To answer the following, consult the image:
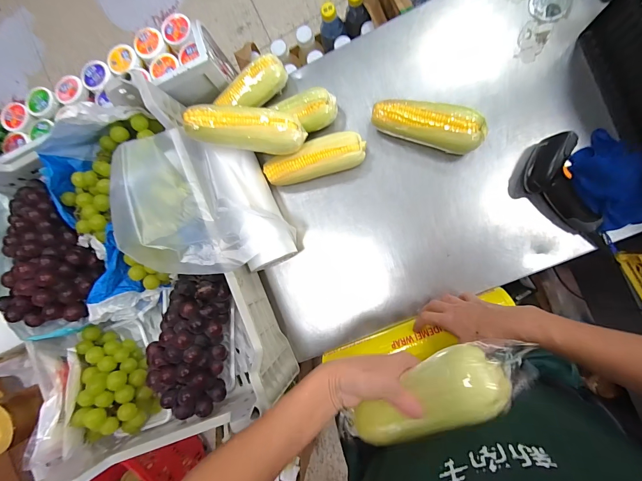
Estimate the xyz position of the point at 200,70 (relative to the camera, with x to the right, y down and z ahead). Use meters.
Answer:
(-0.200, -0.281, 0.539)

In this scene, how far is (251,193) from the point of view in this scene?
1.692 feet

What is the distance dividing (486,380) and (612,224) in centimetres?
41.0

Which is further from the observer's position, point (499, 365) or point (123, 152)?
point (123, 152)

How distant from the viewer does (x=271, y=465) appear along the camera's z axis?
1.015 feet

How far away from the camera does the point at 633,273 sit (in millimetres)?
626

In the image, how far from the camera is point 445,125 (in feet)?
1.591

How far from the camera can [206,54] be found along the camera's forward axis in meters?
0.521

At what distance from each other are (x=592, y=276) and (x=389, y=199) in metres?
0.567

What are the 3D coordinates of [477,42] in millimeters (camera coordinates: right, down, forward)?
(266, -337, 544)

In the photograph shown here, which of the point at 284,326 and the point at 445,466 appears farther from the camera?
the point at 284,326

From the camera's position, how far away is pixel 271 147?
1.708 ft

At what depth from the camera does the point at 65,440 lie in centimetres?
46.9

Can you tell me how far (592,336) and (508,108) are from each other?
1.258 ft

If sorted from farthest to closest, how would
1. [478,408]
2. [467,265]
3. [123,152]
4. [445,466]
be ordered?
[467,265], [123,152], [478,408], [445,466]

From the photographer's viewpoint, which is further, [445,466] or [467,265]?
[467,265]

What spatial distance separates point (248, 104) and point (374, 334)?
45.2 centimetres

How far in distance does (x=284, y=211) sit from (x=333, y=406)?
1.202 ft

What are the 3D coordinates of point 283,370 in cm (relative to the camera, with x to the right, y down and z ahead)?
(-6.1, 21.5, 52.4)

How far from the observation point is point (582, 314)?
3.037 feet

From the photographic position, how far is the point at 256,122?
48.3 centimetres

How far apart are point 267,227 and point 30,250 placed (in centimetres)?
37.5

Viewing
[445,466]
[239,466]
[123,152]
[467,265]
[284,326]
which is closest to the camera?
[445,466]
